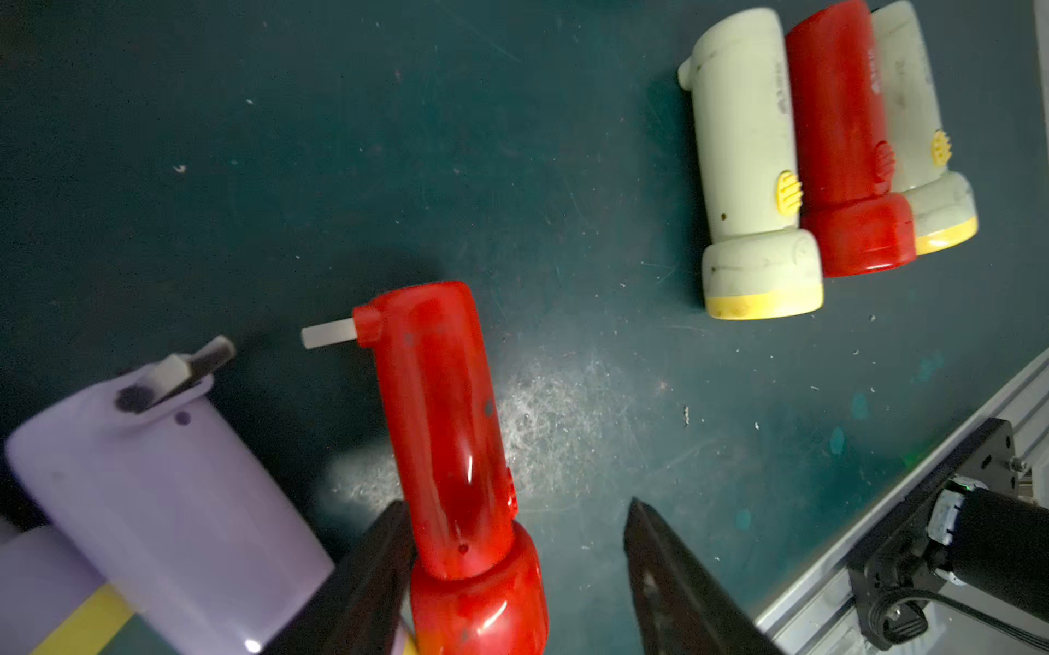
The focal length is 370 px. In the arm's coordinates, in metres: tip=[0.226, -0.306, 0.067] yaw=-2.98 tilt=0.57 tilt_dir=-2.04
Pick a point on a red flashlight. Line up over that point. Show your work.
Red flashlight: at (448, 430)
Spot straight below the gripper: (502, 498)
Offset right in the image ≈ -0.016 m
Offset up in the image ≈ 0.021 m
Image right, in the arm's axes = (cos(yaw), sin(yaw)) = (cos(-2.98), sin(-2.98)) = (-0.987, -0.161)
Image up, in the arm's axes = (-sin(yaw), cos(yaw)) = (0.161, -0.987)
Move = offset right * image right + offset up * image up = -0.016 * (-0.987, -0.161) + 0.021 * (0.161, -0.987) = (0.019, -0.018) m
Target = tip + move = (0.226, -0.306) + (0.019, -0.018) = (0.245, -0.324) m
Length of the move = sqrt(0.019^2 + (-0.018)^2) = 0.026 m
Lined up to begin with (within 0.02 m)? 0.026 >= 0.02, so no
